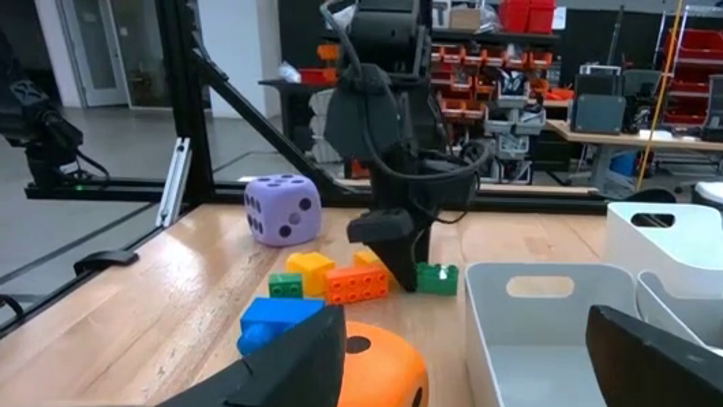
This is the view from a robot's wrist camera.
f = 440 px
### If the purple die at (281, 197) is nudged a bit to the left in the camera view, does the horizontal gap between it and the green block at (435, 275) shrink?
no

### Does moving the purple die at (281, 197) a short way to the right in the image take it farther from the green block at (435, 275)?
no

